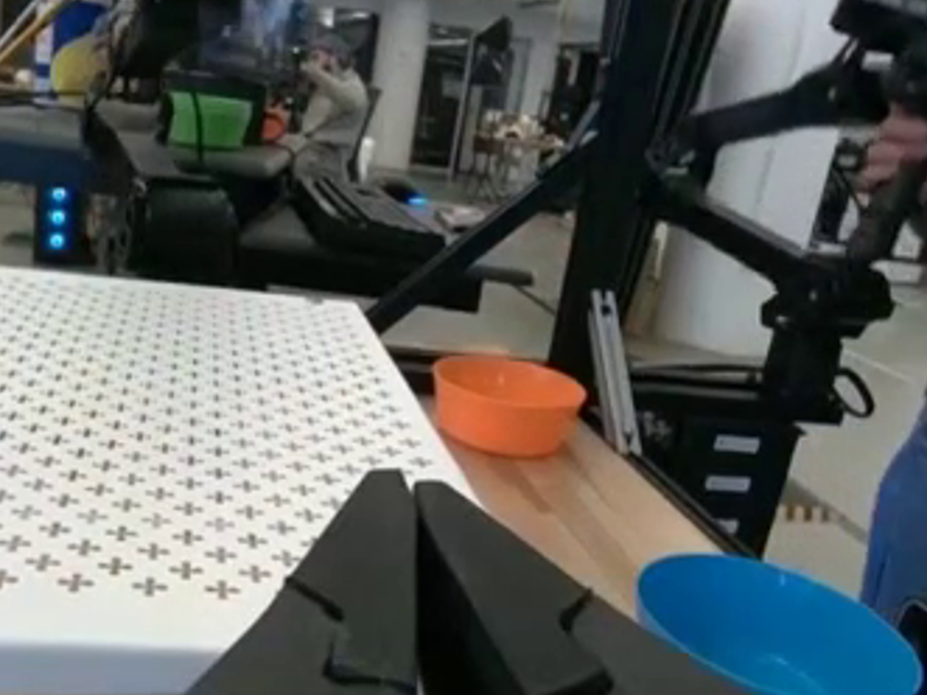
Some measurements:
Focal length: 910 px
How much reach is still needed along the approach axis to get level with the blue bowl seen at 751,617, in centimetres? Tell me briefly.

About 28.6 centimetres.

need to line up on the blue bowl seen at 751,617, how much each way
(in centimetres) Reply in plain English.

Needs 19.7 centimetres to the right and 22.1 centimetres down to point at the blue bowl seen at 751,617.

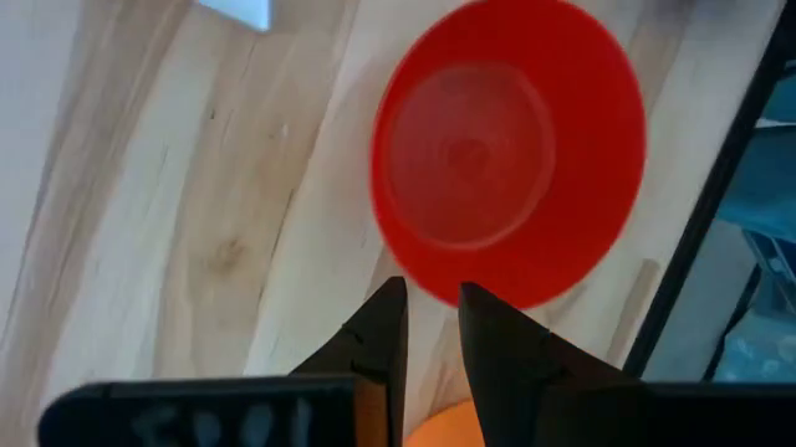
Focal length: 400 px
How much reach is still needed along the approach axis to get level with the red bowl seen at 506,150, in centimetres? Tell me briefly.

About 9.5 centimetres.

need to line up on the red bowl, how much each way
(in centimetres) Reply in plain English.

Needs 3.9 centimetres to the right and 2.5 centimetres up to point at the red bowl.

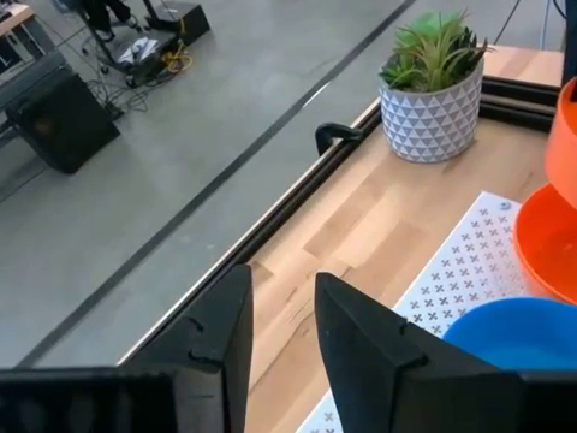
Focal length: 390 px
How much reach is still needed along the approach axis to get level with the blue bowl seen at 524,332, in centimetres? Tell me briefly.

About 11.6 centimetres.

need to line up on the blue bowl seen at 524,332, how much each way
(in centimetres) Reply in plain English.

Needs 17.0 centimetres to the right and 9.9 centimetres down to point at the blue bowl seen at 524,332.

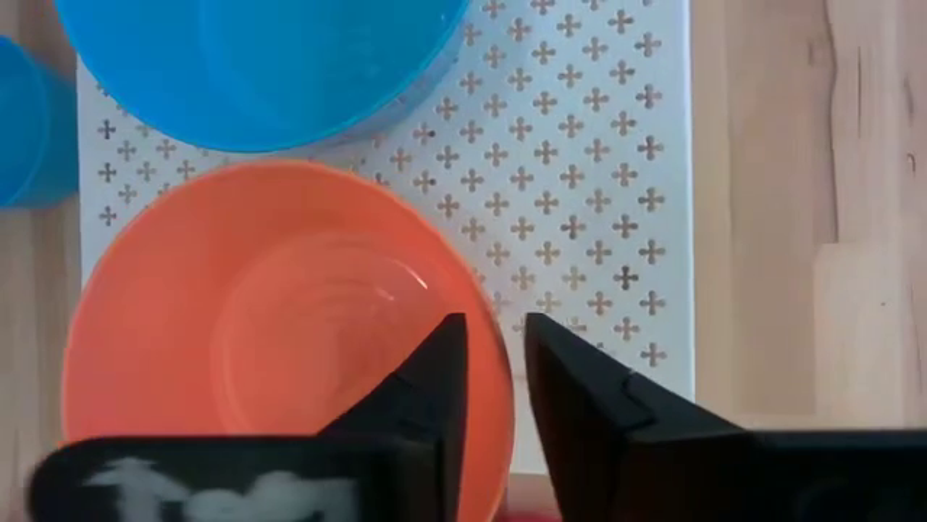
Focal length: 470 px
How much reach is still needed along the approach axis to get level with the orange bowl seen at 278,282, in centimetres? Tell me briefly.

About 4.0 centimetres.

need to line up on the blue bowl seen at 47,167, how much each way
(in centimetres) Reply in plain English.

Needs 26.8 centimetres to the left and 0.7 centimetres up to point at the blue bowl seen at 47,167.

